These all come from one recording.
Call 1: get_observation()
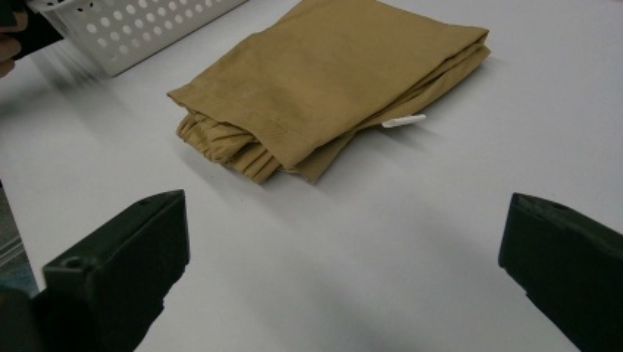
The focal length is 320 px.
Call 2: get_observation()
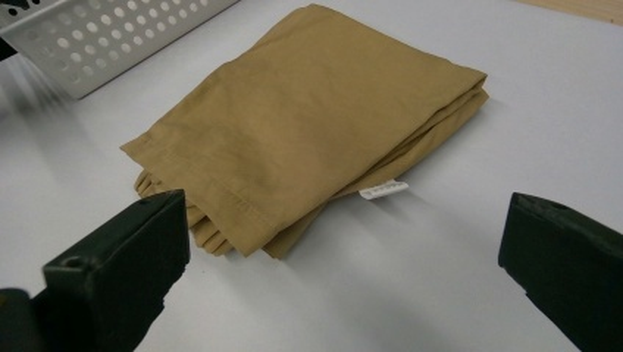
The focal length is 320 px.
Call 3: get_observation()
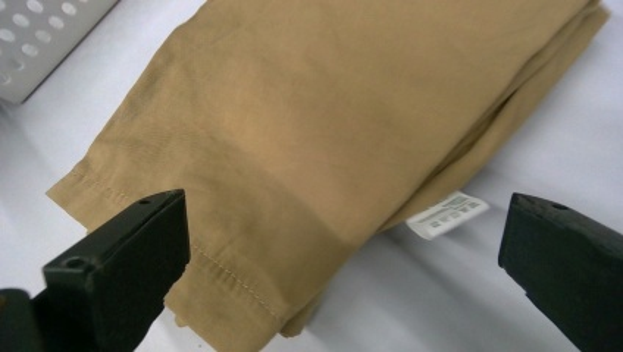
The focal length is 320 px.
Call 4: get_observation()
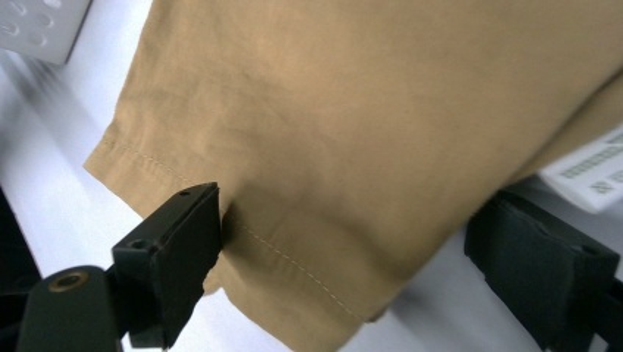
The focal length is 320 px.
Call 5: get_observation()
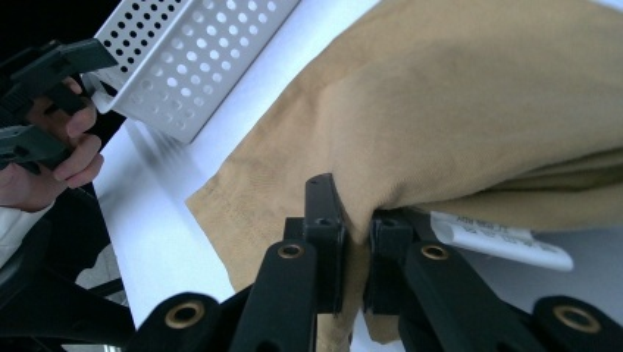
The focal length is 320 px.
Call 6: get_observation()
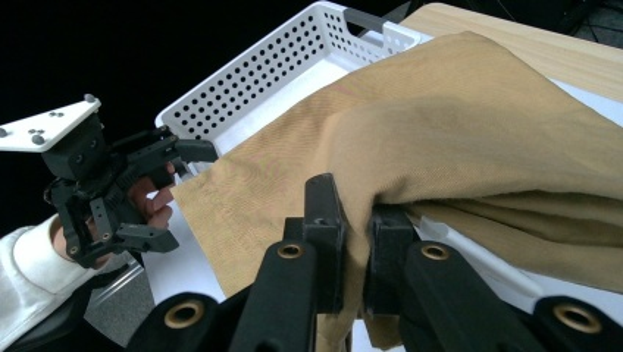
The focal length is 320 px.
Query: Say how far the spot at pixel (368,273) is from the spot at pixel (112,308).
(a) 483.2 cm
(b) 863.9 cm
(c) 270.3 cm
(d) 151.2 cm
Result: (d)
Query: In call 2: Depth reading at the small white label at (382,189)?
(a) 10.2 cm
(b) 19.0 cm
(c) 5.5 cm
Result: (b)
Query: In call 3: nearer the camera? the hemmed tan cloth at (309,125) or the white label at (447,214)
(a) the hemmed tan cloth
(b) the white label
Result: (b)
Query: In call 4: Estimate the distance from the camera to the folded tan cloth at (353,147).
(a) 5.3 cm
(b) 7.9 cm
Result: (b)
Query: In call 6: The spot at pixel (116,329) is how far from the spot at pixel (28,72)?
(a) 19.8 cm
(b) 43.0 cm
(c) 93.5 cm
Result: (c)
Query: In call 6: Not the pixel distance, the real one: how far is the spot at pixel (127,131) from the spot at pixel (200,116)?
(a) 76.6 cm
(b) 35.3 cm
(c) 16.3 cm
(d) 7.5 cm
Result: (a)
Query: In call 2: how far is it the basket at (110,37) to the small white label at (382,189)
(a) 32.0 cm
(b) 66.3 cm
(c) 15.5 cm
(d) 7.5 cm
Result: (a)
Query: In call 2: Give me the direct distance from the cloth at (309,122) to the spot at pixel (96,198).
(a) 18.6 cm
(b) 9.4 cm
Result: (a)
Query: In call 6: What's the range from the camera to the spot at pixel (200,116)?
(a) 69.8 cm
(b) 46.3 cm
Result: (b)
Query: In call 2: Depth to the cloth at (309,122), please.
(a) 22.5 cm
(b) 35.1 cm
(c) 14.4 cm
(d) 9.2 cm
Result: (a)
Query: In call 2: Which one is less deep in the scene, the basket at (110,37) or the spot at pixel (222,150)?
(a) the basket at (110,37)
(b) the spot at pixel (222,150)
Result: (b)
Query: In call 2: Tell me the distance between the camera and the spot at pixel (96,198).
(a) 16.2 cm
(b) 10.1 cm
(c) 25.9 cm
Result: (c)
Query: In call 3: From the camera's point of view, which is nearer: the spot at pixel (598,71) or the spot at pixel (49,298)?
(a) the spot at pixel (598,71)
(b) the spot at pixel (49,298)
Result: (b)
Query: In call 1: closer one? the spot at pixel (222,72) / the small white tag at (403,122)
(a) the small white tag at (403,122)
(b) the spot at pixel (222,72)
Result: (a)
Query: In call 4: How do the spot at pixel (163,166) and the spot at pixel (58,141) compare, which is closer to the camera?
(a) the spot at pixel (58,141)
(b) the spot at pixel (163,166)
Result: (b)
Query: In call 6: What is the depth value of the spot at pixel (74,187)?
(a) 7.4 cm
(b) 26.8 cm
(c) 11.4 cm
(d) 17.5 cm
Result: (b)
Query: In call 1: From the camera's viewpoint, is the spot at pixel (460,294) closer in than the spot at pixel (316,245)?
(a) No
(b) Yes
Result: (b)
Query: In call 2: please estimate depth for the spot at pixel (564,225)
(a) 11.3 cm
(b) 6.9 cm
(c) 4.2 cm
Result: (b)
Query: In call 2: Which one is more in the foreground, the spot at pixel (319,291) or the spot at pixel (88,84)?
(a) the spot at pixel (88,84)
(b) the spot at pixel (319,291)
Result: (b)
